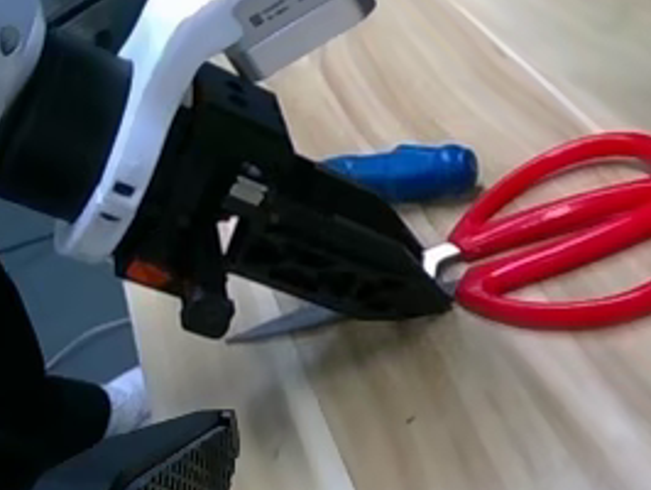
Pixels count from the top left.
Could you estimate how far point <260, 226> is from the camera (inches)? Number only.
Answer: 11.8
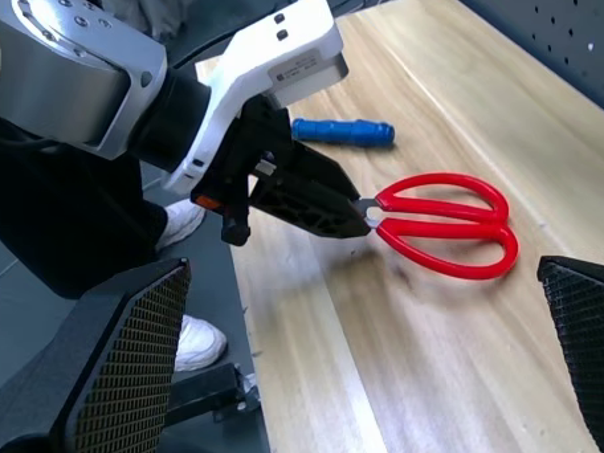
Could you estimate how far point <384, 88> is from the camera (inches)? Number only.
Answer: 18.3
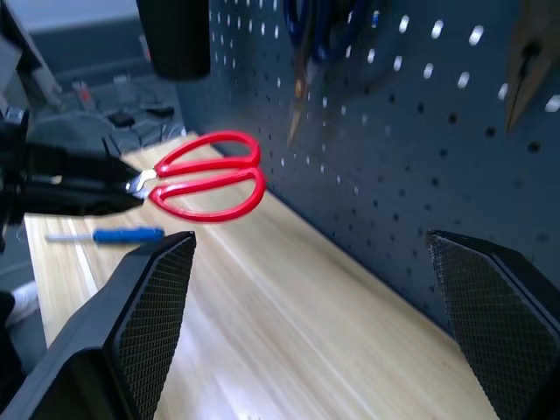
Could you estimate how far point <430, 407> is from the camera (inches)? Number only.
Answer: 9.8
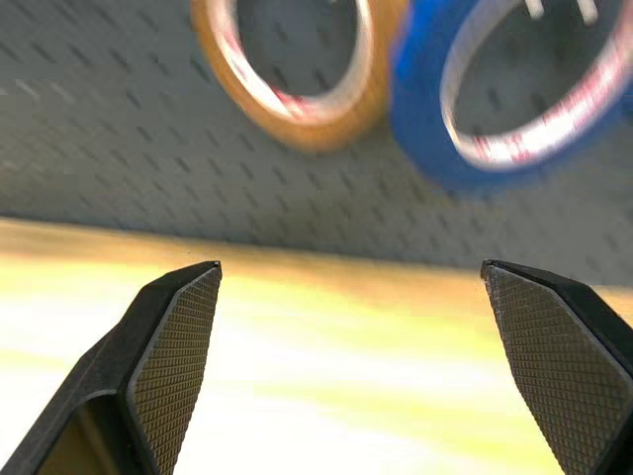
Could you estimate how far point <58, 201> is from the camera (inches)? Number only.
Answer: 13.5
